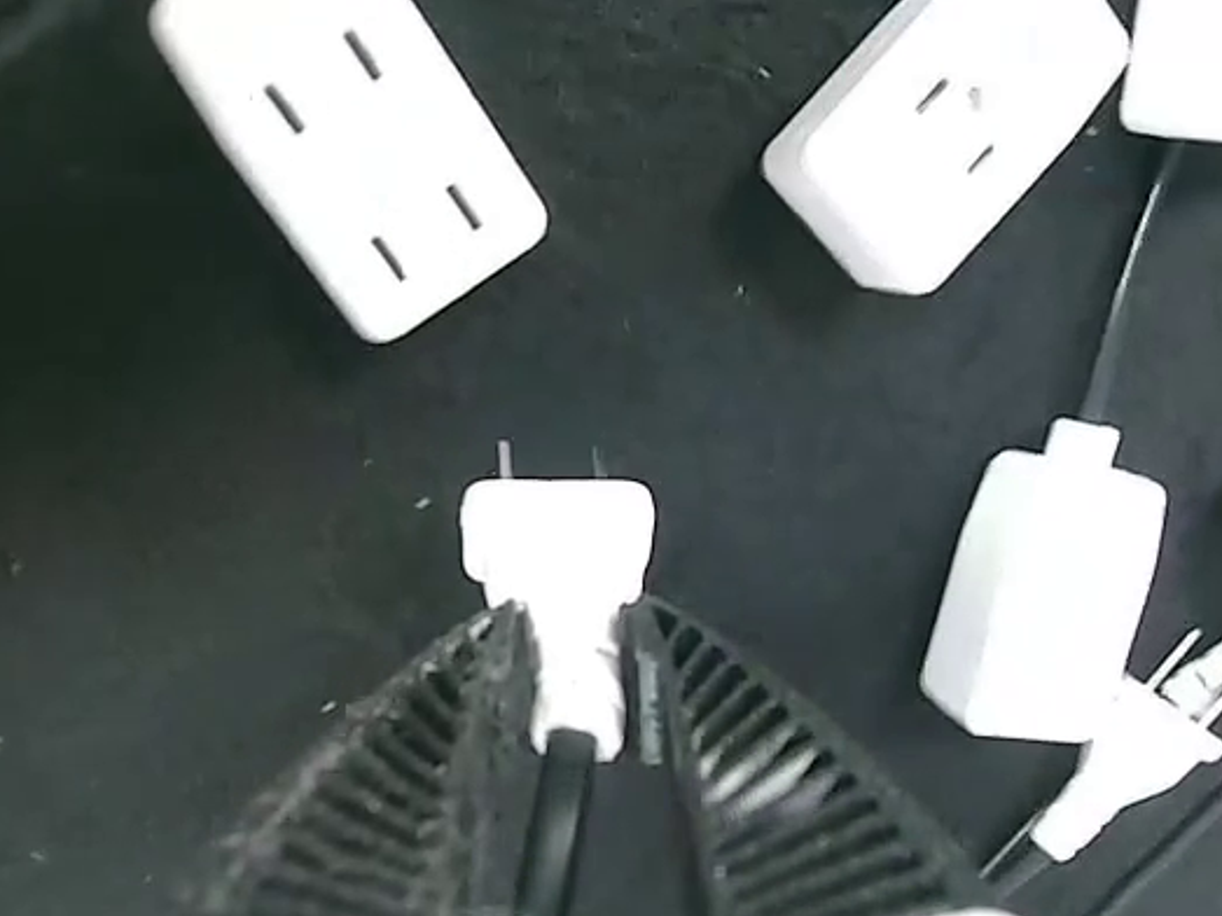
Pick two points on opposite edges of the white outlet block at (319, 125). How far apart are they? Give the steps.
True span ≈ 3.0 cm
Endpoints: (244, 176), (440, 45)
Span in the image = √((440 − 244)² + (176 − 45)²) = 236 px
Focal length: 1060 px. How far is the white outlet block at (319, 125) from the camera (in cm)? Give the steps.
Depth = focal length × true span / span in the image = 1060 × 3.0 / 236 = 13.5 cm
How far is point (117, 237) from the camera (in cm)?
14.9
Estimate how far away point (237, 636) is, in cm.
17.1
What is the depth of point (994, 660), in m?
0.187
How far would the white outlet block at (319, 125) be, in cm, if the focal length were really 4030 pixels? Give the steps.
Depth = focal length × true span / span in the image = 4030 × 3.0 / 236 = 51.2 cm
